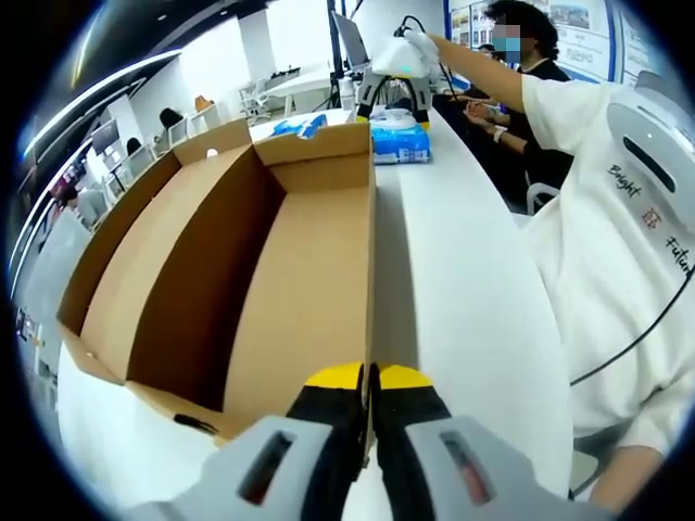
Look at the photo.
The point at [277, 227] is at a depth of 0.263 meters.
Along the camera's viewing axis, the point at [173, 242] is 0.134 meters out.
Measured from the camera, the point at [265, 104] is 3.107 meters away.
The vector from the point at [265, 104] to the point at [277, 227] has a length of 4.353 meters.
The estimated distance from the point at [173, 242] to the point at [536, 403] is 0.323 meters.
